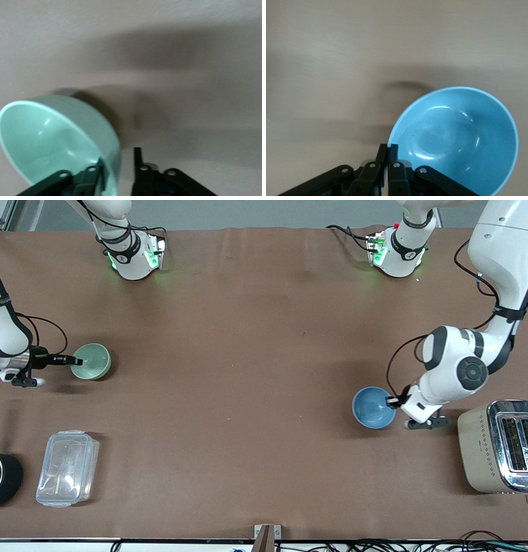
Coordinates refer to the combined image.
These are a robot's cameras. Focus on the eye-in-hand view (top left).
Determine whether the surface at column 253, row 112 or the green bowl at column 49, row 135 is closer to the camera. Going with the surface at column 253, row 112.
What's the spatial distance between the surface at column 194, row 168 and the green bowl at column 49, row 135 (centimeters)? Around 17.6cm, point to point.
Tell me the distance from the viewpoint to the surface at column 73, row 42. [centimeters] It's 15.3cm away.
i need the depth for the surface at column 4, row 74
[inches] The camera is 8.3in from the surface at column 4, row 74.
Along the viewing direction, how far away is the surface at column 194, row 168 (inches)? I'd estimate 6.5in.
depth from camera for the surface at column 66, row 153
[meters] It's roughly 0.207m from the lens.
